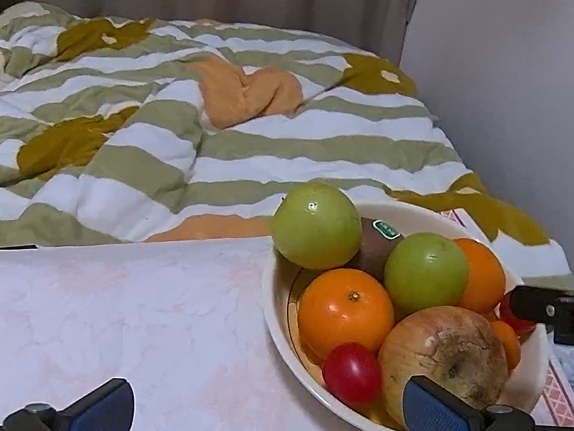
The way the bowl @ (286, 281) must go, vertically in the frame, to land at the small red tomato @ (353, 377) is down.
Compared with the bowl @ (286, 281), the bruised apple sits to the right in the photo.
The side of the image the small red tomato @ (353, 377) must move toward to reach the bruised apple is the right.
